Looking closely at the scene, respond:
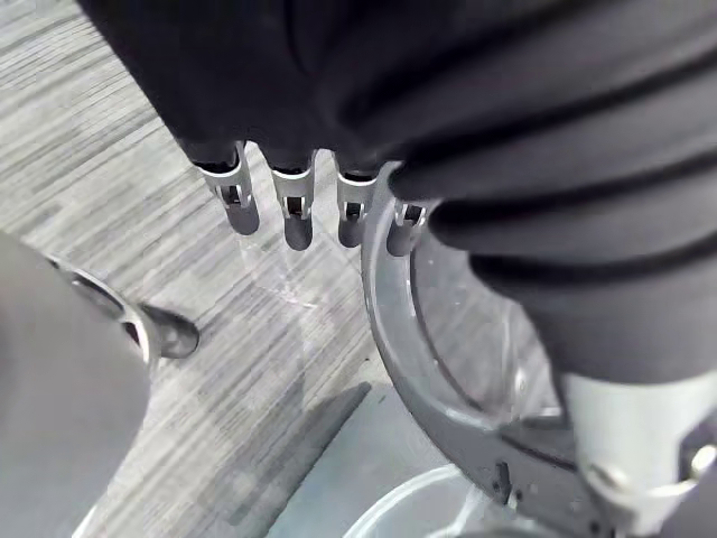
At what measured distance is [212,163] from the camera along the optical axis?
120mm

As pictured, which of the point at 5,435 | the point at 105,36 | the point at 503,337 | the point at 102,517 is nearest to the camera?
the point at 105,36

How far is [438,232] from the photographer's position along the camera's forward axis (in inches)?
3.13

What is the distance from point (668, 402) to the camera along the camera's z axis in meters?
0.083

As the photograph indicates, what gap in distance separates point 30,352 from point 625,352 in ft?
0.667

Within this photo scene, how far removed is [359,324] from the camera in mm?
663

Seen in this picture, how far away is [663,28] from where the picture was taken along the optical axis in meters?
0.039

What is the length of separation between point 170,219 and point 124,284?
0.115m

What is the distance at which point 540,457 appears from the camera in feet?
0.574

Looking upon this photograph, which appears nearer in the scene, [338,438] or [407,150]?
[407,150]

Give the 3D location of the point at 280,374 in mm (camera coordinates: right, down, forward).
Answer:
(-151, 165, 589)

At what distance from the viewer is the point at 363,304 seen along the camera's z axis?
2.196 feet

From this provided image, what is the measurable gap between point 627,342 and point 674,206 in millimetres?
31

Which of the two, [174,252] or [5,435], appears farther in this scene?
[174,252]

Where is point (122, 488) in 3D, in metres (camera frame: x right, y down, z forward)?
(-0.348, 0.296, 0.483)

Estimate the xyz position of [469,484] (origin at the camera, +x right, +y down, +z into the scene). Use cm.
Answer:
(11.0, 22.0, 36.6)

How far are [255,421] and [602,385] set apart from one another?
1.902ft

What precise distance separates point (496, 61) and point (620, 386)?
82mm

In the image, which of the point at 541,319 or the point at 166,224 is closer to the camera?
the point at 541,319

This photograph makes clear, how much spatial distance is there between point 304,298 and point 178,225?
230mm

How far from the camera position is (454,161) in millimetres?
62

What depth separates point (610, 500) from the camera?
0.357ft

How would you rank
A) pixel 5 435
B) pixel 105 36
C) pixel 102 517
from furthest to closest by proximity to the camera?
pixel 102 517 > pixel 5 435 > pixel 105 36
